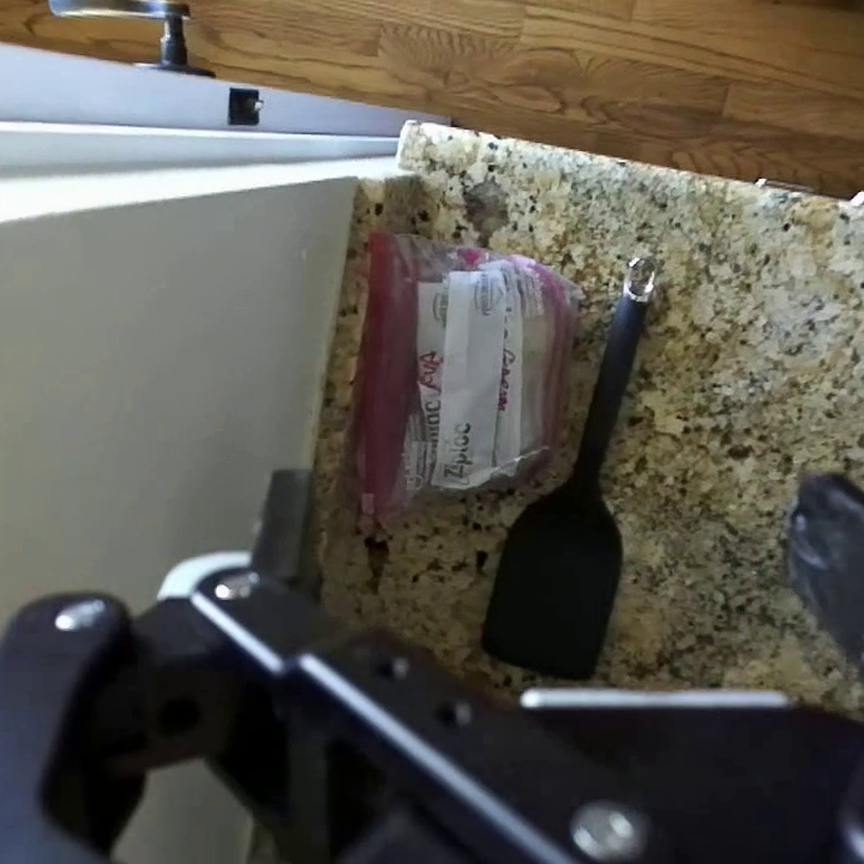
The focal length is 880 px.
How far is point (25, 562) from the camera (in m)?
0.32
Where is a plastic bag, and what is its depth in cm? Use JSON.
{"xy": [465, 372], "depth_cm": 63.7}
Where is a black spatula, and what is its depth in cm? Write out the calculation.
Location: (555, 575)
Edges: (535, 671), (638, 259)
Size in pixels = sqrt((638 - 535)**2 + (671 - 259)**2) = 425 px
Physical size ~ 35.9 cm
Distance from the camera = focal length * physical size / size in pixels = 880 * 35.9 / 425 = 74.3 cm
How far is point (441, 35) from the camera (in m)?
1.64
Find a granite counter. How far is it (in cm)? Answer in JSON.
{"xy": [819, 324], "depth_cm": 64.0}
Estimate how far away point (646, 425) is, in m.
0.69
